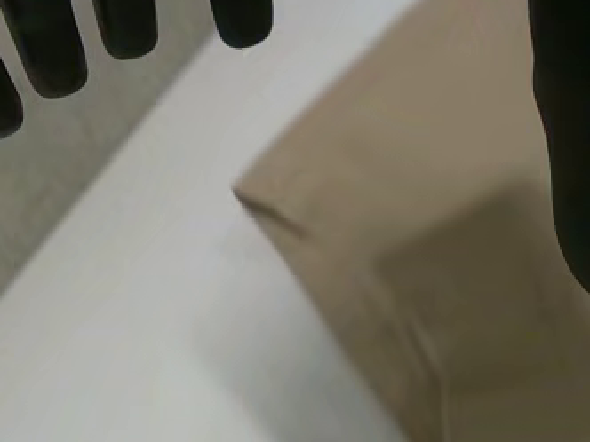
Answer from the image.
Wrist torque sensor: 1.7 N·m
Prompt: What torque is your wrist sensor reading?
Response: 1.7 N·m.

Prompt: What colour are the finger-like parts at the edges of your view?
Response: Black.

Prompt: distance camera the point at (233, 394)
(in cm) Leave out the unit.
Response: 30.4

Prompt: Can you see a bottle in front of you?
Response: No, there isn't one.

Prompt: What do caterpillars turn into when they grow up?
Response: Caterpillars turn into butterflies or moths.

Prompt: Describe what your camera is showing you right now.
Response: I'm looking at a plain white surface with a brown, cardboard-like object covering much of the right side. A grey area shows at the upper left, and dark gripper fingers reach in from the edges. The picture is somewhat blurry.

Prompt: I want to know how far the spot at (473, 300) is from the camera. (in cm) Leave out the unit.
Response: 25.4

